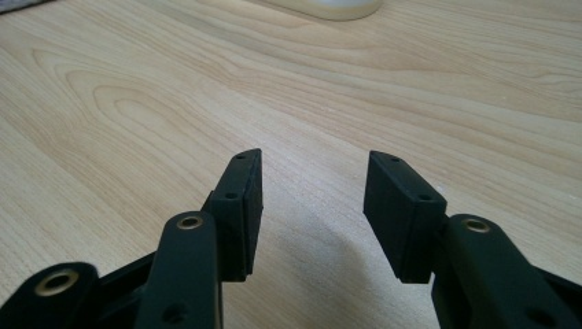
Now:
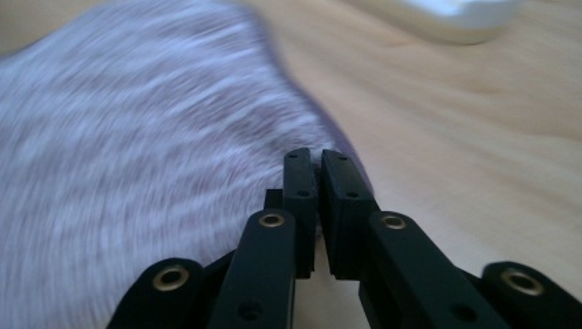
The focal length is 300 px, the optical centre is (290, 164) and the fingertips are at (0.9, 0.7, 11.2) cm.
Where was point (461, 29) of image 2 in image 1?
[341, 7]
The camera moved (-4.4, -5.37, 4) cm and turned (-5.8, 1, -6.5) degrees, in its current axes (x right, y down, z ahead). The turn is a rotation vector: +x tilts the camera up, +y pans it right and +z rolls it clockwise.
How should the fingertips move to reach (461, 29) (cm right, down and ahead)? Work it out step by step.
Match in image 1: (341, 7)
Lens distortion: small
Corrected for the turn = (341, 7) rotated by (5.8, -1, 6.5) degrees = (359, -26)
Shift in x = 359 - 461 = -102 px
Pixels from centre = 359 - 290 = 69 px
Depth = (focal length · move right - pixels from centre · move ahead) / shift = (300 · (-4.4) - 69 · 4) / (-102) = (-1320 - 276) / (-102) = -1596 / (-102) = 15.6 cm
Right of the camera ≈ 9.0 cm
Down from the camera ≈ -7.2 cm
Offset = (right, down, depth) - fingertips = (9.0, -7.2, 15.6) - (0.9, 0.7, 11.2) = (8.1, -7.9, 4.4) cm
Between the fingers? no
